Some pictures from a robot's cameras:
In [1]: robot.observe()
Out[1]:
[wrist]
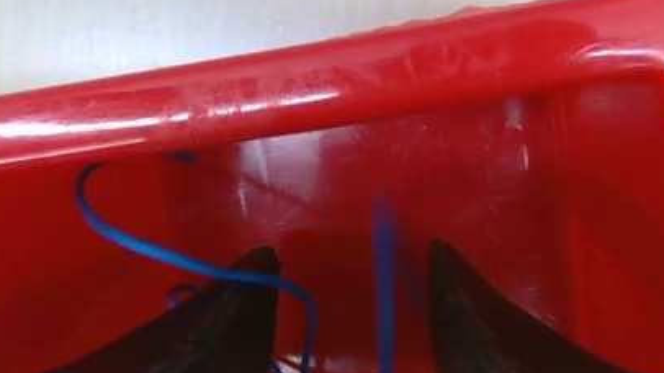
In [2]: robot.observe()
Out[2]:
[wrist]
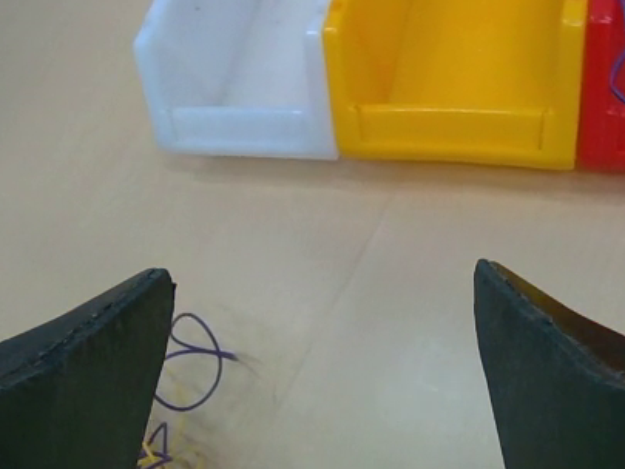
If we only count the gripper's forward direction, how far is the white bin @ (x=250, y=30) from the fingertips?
289 millimeters
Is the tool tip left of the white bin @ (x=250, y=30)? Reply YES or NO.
NO
